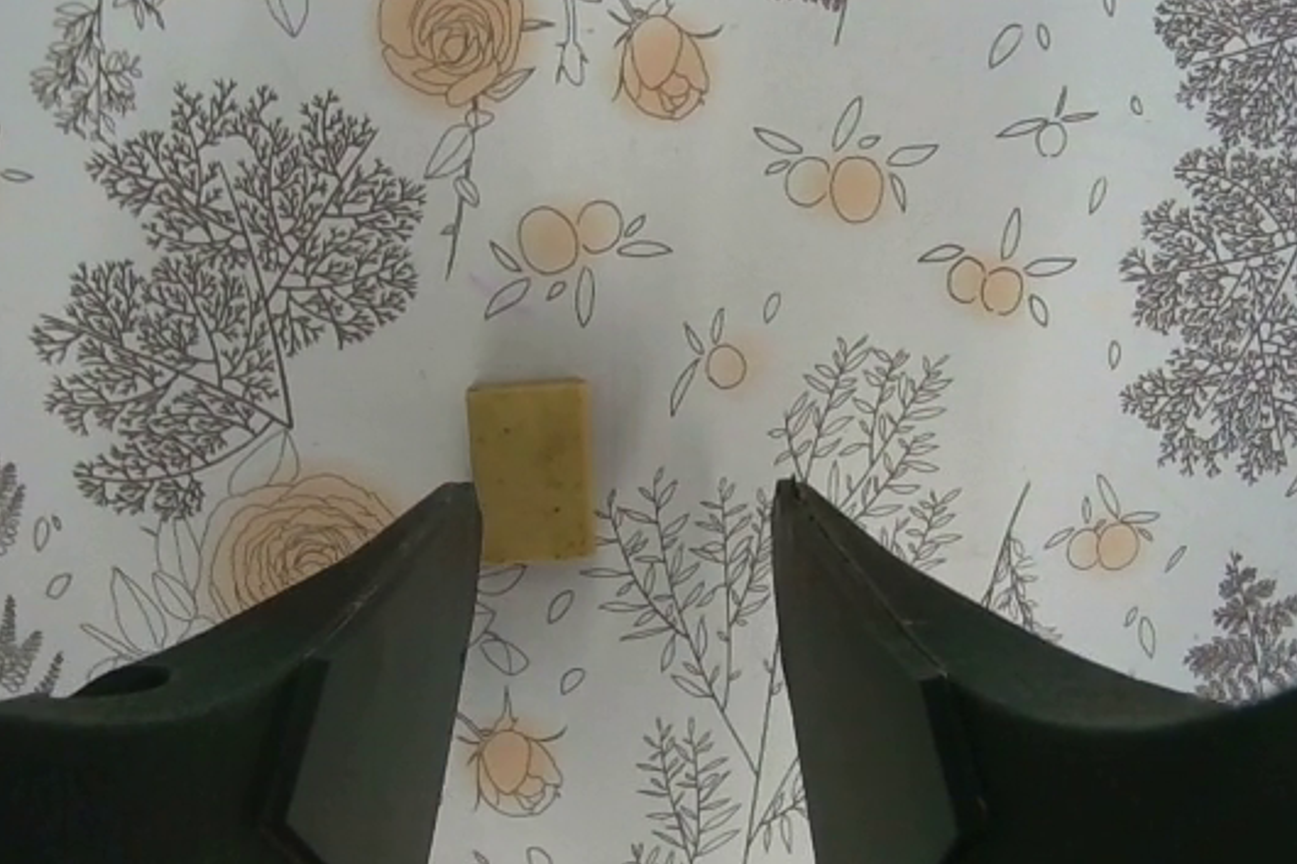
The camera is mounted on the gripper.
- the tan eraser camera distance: 173 millimetres
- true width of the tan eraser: 21 millimetres
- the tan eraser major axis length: 32 millimetres
